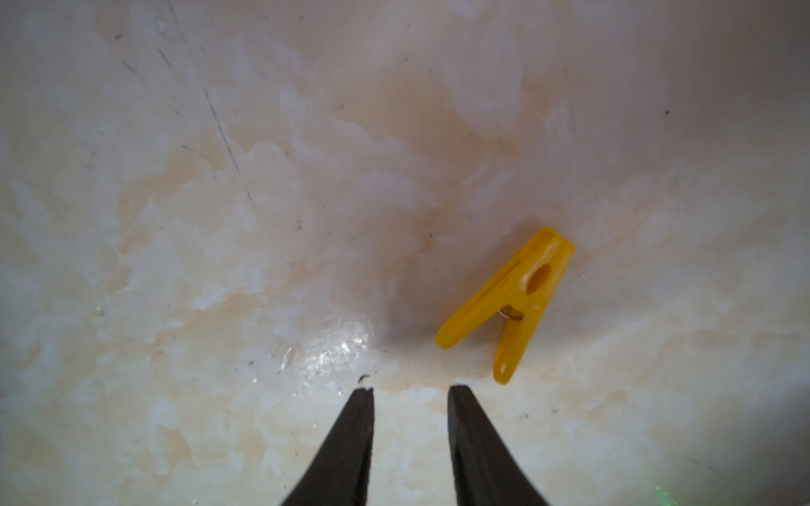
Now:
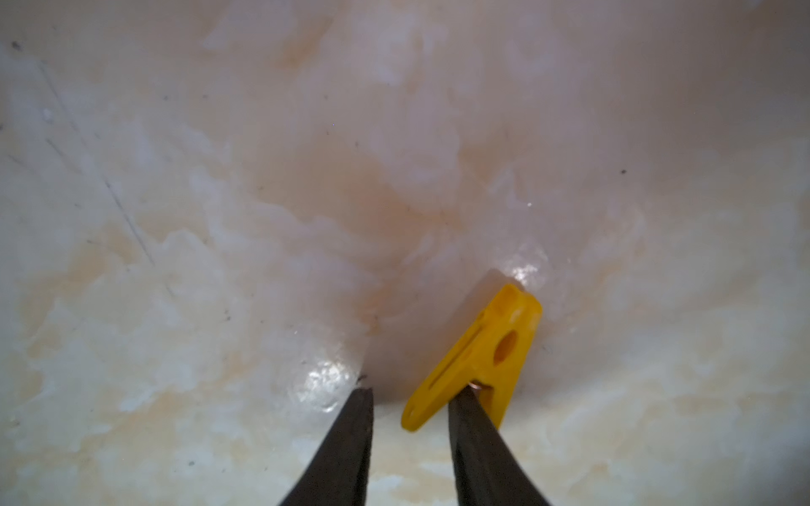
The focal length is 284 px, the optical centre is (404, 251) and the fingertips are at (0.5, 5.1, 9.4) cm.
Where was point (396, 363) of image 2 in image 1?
[444, 279]
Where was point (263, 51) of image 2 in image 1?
out of view
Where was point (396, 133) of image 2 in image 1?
[467, 63]
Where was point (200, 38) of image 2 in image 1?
out of view
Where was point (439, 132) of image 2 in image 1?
[505, 65]
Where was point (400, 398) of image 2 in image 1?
[444, 314]
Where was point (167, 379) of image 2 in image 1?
[238, 281]
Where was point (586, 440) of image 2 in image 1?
[609, 367]
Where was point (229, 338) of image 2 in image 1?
[298, 246]
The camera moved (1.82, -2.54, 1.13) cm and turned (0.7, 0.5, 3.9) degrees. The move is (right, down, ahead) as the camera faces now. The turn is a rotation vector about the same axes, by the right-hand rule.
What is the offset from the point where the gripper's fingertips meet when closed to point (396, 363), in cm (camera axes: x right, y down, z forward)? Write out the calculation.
Match in image 1: (444, 279)
Lens distortion: small
With the camera's turn undone = (444, 279) rotated by (-0.7, -0.5, -3.9) degrees = (443, 280)
Parallax in y = 280 − 363 = -83 px
Pixels from centre = 280 − 251 = 29 px
Depth = (focal length × move down − pixels from centre × move ahead) / parallax = (284 × (-2.54) − 29 × 1.13) / (-83) = (-721.36 − 32.77) / (-83) = -754.13 / (-83) = 9.1 cm
Right of the camera ≈ -0.3 cm
Down from the camera ≈ 3.3 cm
From the fingertips = (right, down, depth) − fingertips = (-0.3, 3.3, 9.1) − (0.5, 5.1, 9.4) = (-0.8, -1.8, -0.3) cm
If I closed now, would that point be between the fingertips? maybe
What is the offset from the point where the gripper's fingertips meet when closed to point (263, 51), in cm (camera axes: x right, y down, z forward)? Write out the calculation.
Match in image 1: out of view, so can't triangulate
Depth ≈ 7.9 cm
Right of the camera ≈ -3.9 cm
Down from the camera ≈ -5.2 cm
From the fingertips = (right, down, depth) − fingertips = (-3.9, -5.2, 7.9) − (0.5, 5.1, 9.4) = (-4.4, -10.3, -1.5) cm
If I closed now, would that point be between the fingertips? no
